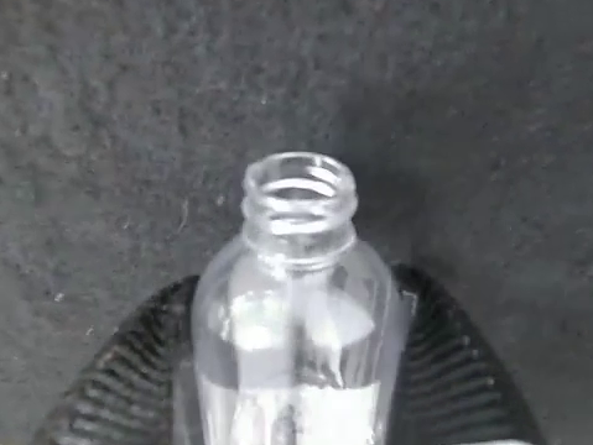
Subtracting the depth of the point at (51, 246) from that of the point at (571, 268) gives -2.3 centimeters.
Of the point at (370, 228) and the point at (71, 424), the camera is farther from the point at (370, 228).
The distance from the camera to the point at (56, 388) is 17.4 centimeters.
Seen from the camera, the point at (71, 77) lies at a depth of 11.5 centimeters.
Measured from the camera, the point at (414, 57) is 10.1 centimeters away.
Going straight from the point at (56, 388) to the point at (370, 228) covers 11.5 centimeters.
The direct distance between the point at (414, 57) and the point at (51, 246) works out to 9.9 centimeters.
